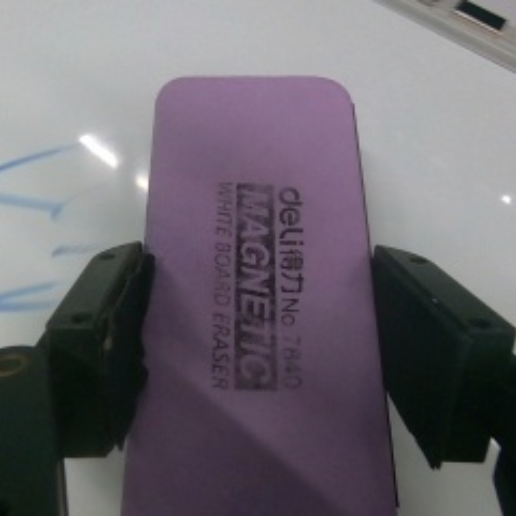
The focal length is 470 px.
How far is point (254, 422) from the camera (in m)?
0.081
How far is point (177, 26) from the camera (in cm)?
16.3
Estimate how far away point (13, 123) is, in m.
0.147
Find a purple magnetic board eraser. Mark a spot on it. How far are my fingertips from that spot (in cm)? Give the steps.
Where the fingertips would meet: at (247, 285), depth ≈ 11.2 cm
Purple magnetic board eraser: at (259, 439), depth ≈ 8.0 cm
Forward = object depth - fingertip depth = 8.0 - 11.2 = -3.2 cm
Right of the fingertips ≈ 0.0 cm
Down from the fingertips ≈ 2.5 cm
Total distance = √(forward² + right² + down²) = √((-3.2)² + 0.0² + 2.5²) = 4.1 cm
